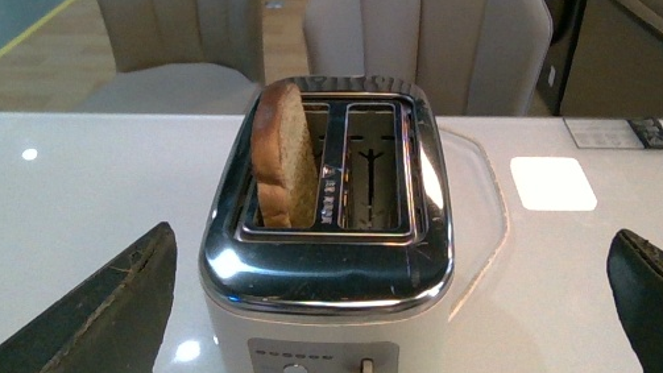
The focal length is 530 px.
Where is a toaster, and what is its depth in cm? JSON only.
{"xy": [328, 311], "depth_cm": 27.1}
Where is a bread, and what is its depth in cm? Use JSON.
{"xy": [282, 148], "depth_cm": 33.6}
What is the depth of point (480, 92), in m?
1.150
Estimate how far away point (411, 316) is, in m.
0.275
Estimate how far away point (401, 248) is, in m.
0.298
